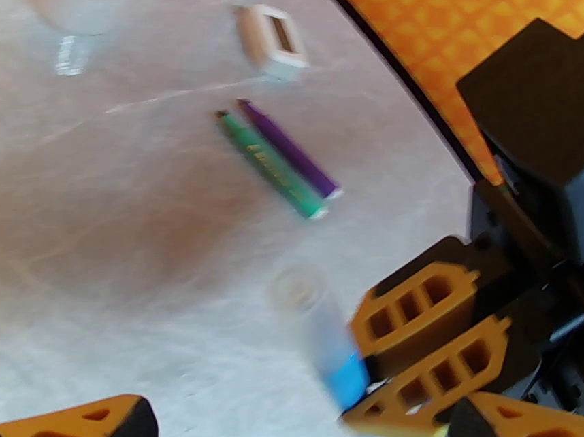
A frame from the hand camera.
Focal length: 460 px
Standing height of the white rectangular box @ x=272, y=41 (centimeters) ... 3
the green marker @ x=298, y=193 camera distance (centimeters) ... 38
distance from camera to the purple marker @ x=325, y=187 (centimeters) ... 40
